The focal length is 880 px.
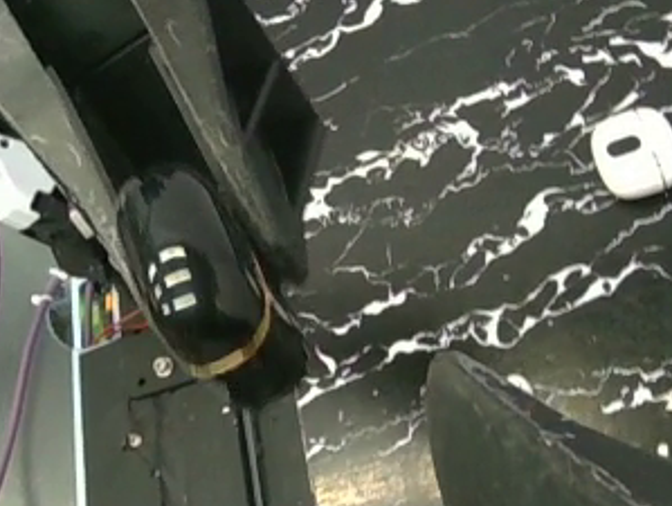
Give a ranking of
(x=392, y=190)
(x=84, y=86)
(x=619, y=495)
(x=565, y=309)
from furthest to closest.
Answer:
1. (x=392, y=190)
2. (x=565, y=309)
3. (x=84, y=86)
4. (x=619, y=495)

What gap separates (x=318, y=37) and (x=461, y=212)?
0.206 m

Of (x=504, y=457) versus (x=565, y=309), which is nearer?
(x=504, y=457)

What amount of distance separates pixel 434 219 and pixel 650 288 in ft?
0.452

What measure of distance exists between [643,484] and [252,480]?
0.493 meters

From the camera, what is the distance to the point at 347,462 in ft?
1.788

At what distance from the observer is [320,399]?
56.9 centimetres

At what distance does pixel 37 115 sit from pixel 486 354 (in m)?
0.384

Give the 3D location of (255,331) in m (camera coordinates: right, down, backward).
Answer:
(-0.015, 0.014, -0.162)

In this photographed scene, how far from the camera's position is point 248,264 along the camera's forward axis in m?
0.169

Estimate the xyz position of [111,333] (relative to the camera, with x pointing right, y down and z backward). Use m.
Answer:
(-0.168, 0.061, -0.644)

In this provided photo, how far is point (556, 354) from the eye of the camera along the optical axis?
52.9 cm

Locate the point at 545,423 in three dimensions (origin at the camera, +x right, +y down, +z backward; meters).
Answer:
(0.024, 0.020, -0.107)

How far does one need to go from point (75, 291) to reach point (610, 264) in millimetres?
389

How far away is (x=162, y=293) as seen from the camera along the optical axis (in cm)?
15.9

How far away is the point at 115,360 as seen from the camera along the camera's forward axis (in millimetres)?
633

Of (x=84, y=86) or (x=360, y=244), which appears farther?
(x=360, y=244)

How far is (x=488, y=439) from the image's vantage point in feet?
0.382

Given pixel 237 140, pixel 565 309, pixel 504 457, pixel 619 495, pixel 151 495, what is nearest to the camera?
pixel 619 495

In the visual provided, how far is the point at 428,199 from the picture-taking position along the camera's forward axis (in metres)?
0.602

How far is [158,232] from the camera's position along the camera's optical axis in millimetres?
164

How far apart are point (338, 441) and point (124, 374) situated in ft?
0.564

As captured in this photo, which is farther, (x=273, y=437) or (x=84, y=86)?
(x=273, y=437)
